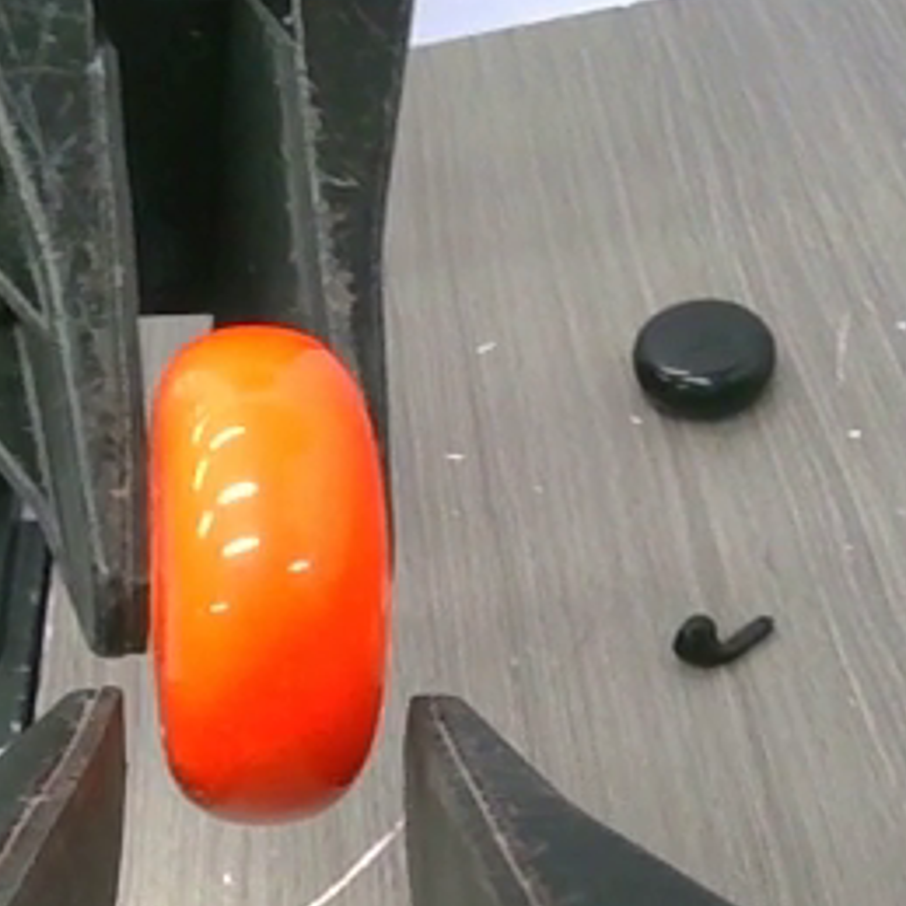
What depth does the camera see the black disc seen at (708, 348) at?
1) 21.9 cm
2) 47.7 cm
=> 2
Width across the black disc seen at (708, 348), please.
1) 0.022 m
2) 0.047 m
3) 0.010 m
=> 2
